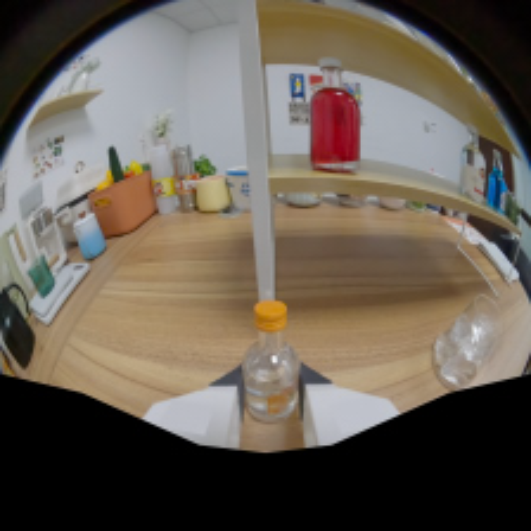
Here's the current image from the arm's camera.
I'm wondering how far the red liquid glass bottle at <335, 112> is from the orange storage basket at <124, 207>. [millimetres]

536 mm

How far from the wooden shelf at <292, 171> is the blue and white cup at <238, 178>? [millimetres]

375 mm

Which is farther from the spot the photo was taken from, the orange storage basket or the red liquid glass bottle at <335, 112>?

The orange storage basket

